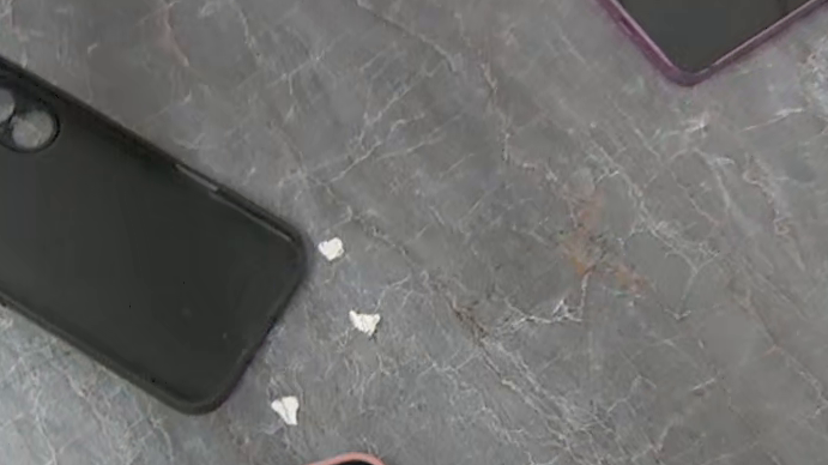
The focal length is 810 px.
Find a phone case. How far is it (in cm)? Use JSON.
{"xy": [74, 224], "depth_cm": 29.2}
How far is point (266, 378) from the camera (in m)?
0.282
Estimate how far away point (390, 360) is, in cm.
28.8
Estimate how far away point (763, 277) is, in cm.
31.2
